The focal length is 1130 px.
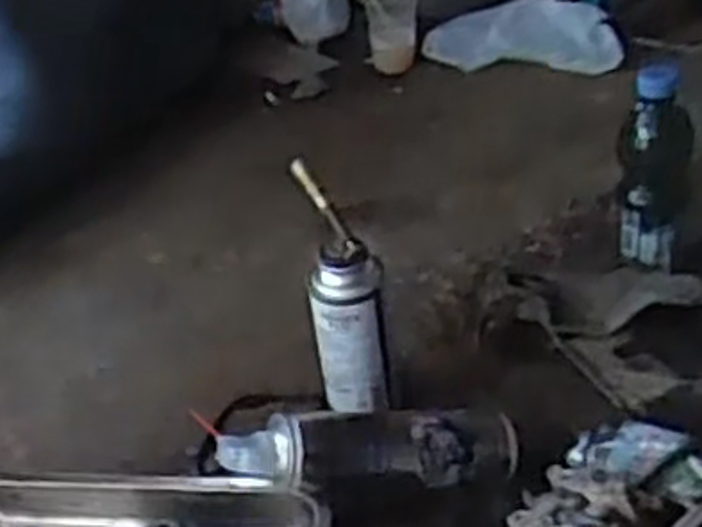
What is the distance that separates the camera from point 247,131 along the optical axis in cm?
150.2

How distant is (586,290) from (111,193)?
0.605 m

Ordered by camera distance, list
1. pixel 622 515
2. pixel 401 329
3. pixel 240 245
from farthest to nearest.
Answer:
pixel 240 245 > pixel 401 329 > pixel 622 515

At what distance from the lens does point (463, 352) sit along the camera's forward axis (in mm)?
1139

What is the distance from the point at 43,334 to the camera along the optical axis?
4.056 ft

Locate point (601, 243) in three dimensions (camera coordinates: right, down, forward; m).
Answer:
(0.256, -0.019, 1.261)

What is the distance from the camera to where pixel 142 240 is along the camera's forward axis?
1.333m

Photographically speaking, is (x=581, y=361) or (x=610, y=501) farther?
(x=581, y=361)

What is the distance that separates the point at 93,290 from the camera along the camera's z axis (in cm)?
128.9

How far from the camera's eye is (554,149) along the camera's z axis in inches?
54.13

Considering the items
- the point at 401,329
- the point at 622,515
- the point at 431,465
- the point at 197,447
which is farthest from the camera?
the point at 401,329

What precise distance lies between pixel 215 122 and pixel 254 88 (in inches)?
4.87

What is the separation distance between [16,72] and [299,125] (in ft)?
1.235

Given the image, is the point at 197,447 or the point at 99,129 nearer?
the point at 197,447

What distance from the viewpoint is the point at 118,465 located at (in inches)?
41.47

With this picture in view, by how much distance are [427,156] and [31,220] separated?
0.525 m

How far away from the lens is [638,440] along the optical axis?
94.0 cm

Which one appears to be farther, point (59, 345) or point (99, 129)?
point (99, 129)

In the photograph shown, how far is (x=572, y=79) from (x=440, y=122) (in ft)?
0.559

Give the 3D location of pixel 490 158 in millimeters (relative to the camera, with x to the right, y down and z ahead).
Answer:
(169, -131, 1485)

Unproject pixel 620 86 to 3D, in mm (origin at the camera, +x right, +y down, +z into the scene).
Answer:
(326, -218, 1507)

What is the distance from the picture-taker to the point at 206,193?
54.65 inches

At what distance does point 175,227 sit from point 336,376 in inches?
16.03
